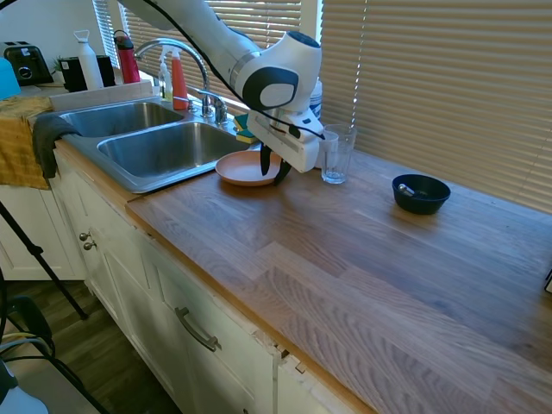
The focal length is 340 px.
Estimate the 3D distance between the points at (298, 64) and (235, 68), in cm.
11.2
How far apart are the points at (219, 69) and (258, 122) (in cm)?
17.4
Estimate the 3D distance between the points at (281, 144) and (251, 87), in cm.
19.2
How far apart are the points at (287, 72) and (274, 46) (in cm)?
5.1
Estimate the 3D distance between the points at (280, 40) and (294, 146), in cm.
20.8
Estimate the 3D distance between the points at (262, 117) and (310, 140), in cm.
14.0
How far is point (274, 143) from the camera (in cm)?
75.9
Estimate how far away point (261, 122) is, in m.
0.77
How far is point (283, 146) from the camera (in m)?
0.74
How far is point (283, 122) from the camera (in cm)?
68.2
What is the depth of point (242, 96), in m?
0.59
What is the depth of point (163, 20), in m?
0.42
